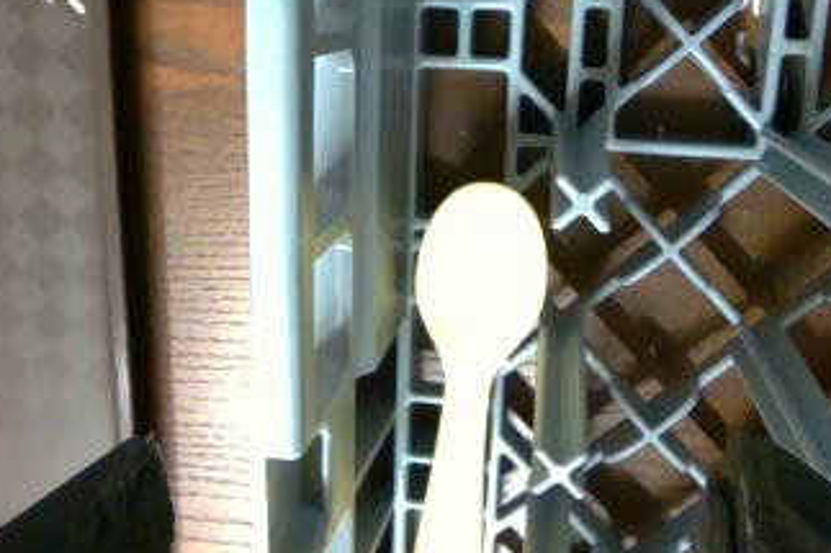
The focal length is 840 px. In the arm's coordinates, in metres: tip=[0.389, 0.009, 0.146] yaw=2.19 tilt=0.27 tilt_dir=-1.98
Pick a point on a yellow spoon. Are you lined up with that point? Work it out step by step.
Yellow spoon: pixel (482, 263)
Going straight down, the gripper lands at: (495, 252)
Gap right in the image ~ -0.002 m
Gap up in the image ~ -0.003 m
Image right, in the arm's axes = (cos(yaw), sin(yaw)) = (cos(2.19), sin(2.19)) = (-0.580, 0.814)
Image up, in the arm's axes = (-sin(yaw), cos(yaw)) = (-0.814, -0.580)
Move = gap right * image right + gap up * image up = -0.002 * (-0.580, 0.814) + (-0.003) * (-0.814, -0.580) = (0.004, 0.000) m
Target = tip + move = (0.389, 0.009) + (0.004, 0.000) = (0.393, 0.009) m
Distance to move = sqrt(0.004**2 + 0.000**2) = 0.004 m
Lined up (within 0.02 m)? 0.004 < 0.02, so yes
